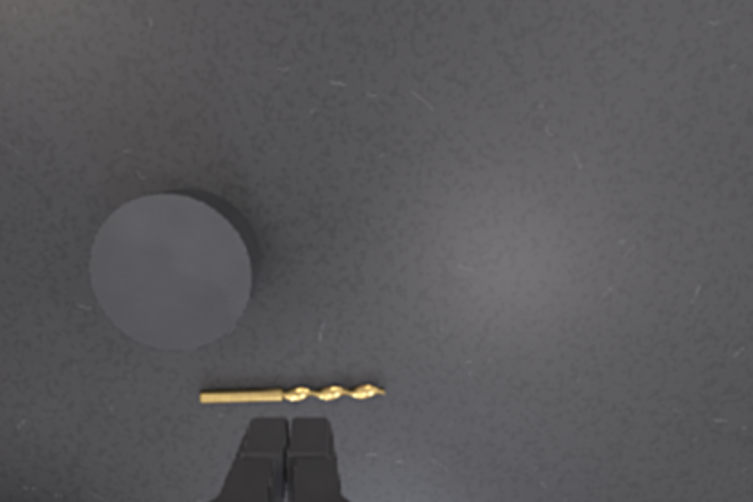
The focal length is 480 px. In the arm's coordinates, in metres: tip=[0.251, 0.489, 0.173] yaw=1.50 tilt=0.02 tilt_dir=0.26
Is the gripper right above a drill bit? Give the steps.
Drill bit: pixel (284, 393)
Spot straight below the gripper: (302, 335)
Gap right in the image ~ -0.007 m
Gap up in the image ~ -0.025 m
Image right, in the arm's axes = (cos(yaw), sin(yaw)) = (cos(1.50), sin(1.50)) = (0.071, 0.997)
Image up, in the arm's axes = (-sin(yaw), cos(yaw)) = (-0.997, 0.071)
Move = gap right * image right + gap up * image up = -0.007 * (0.071, 0.997) + (-0.025) * (-0.997, 0.071) = (0.024, -0.009) m
New position = tip + move = (0.251, 0.489) + (0.024, -0.009) = (0.275, 0.480) m
Distance to move = sqrt(0.024**2 + (-0.009)**2) = 0.026 m
Lined up (within 0.02 m)? 0.026 >= 0.02, so no
